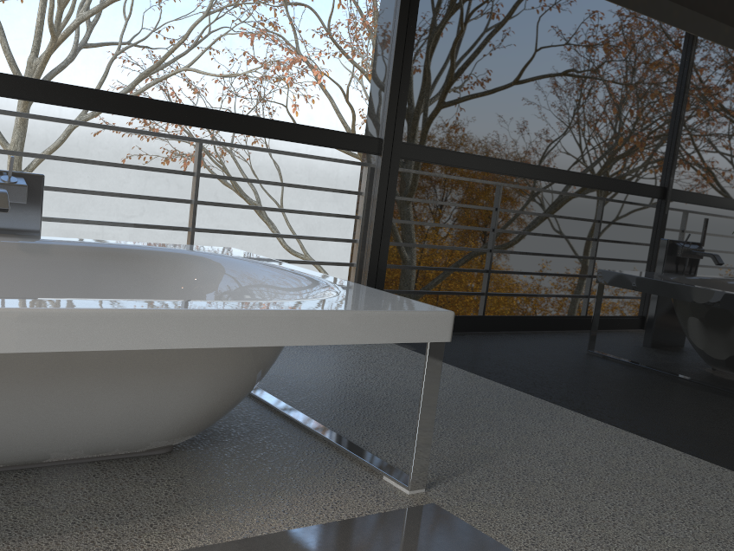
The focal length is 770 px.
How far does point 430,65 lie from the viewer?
3.96 m

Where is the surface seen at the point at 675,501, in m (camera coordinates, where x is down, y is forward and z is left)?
(0.66, 2.26, -0.91)

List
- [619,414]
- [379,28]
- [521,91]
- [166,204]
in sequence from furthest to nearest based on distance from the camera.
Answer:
1. [379,28]
2. [166,204]
3. [521,91]
4. [619,414]

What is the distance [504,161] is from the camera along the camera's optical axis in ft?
11.6

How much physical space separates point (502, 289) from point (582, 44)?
1.10 meters

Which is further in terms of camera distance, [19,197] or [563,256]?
[563,256]

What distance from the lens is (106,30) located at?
16.0 ft

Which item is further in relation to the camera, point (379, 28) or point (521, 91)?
point (379, 28)

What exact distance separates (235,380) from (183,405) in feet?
0.49

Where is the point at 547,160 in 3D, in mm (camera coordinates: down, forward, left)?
(-493, 3318, -776)

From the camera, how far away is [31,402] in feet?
5.59

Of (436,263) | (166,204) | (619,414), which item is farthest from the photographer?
(166,204)

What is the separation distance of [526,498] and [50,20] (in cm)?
1464

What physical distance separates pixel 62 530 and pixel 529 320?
7.34 feet

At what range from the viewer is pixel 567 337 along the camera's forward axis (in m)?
3.20

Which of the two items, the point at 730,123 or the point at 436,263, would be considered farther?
the point at 436,263

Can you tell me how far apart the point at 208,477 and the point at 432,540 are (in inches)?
24.2

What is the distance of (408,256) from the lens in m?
4.05

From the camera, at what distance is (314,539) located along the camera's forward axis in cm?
173

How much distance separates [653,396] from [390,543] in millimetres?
1514

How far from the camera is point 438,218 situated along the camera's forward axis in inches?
152

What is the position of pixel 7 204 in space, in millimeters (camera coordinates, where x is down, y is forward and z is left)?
(-223, 2388, 1122)

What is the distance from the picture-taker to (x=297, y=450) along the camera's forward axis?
230 centimetres
